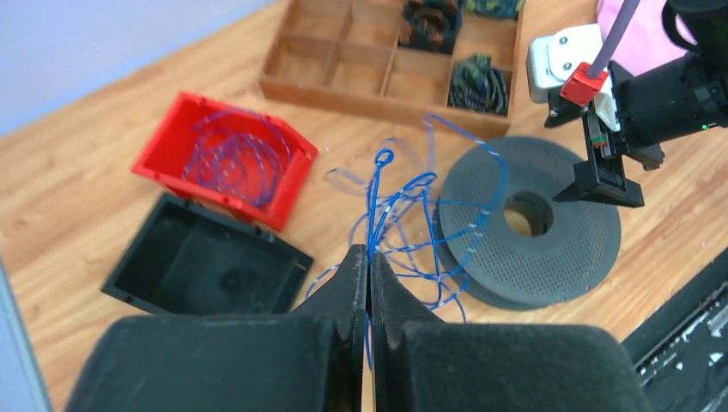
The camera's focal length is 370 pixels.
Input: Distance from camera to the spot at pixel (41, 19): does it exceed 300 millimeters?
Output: Yes.
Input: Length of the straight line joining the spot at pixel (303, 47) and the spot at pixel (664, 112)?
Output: 461 millimeters.
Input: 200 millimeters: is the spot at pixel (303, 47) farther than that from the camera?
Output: Yes.
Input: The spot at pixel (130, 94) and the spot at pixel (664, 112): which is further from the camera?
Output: The spot at pixel (130, 94).
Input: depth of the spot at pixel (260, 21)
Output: 606 millimeters.
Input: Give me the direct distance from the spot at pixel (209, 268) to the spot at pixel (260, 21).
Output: 412 millimeters.
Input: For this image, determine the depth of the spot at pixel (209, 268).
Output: 456 millimeters.
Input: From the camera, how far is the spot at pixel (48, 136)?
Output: 531 millimeters.
